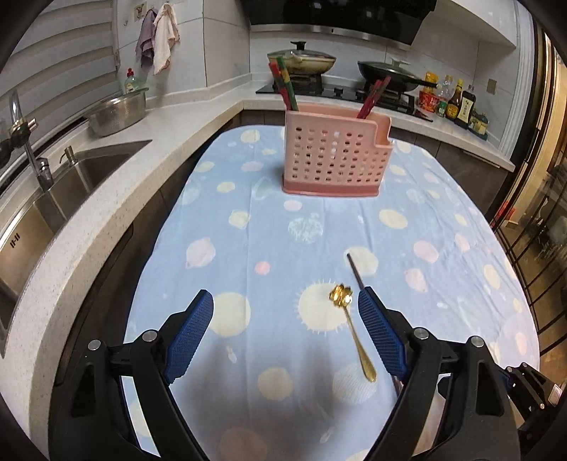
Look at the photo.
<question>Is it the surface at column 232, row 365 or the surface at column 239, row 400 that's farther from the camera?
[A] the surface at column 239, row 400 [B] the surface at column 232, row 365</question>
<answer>B</answer>
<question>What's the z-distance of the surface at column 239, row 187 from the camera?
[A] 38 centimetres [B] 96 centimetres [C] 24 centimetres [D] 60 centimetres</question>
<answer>A</answer>
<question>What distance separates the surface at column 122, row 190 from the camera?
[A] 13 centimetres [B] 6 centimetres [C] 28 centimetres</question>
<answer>C</answer>
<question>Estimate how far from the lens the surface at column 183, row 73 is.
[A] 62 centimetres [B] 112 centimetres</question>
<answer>A</answer>
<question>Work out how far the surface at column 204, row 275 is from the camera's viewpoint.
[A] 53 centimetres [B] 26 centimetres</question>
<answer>B</answer>
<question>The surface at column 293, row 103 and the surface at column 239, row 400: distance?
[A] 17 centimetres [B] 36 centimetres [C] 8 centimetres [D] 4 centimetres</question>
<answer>B</answer>
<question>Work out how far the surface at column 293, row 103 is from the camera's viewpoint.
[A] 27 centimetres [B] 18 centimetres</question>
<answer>A</answer>
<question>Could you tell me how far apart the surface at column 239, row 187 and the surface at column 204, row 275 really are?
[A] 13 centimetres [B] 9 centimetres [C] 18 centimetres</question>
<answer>C</answer>
